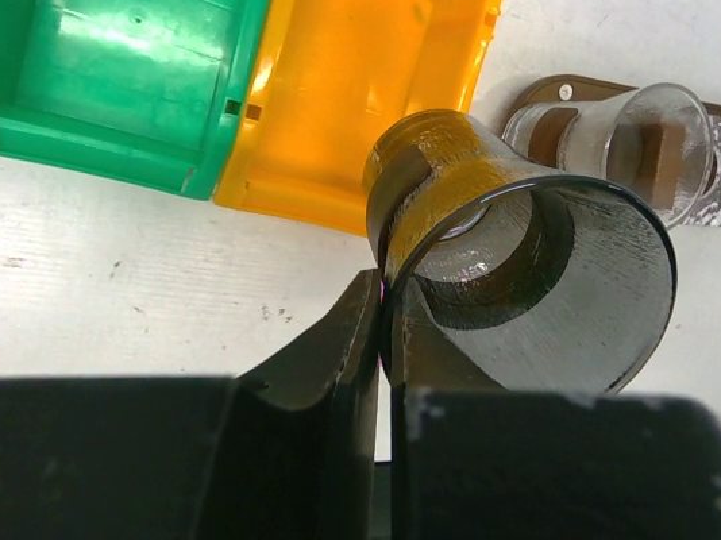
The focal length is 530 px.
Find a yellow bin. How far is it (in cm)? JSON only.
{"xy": [384, 14], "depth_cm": 34.8}
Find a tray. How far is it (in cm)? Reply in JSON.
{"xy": [122, 3], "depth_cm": 29.5}
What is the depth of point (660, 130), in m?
0.325
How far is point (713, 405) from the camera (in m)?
0.557
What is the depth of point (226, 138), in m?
0.260
